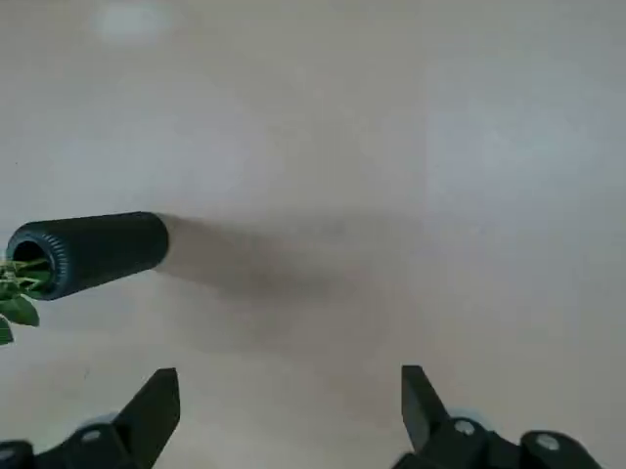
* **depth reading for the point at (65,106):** 62.0 cm
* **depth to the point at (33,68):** 62.5 cm
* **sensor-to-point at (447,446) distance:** 9.1 cm
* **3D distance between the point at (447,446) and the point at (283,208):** 47.4 cm
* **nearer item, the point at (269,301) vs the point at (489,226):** the point at (489,226)
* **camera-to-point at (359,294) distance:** 53.7 cm
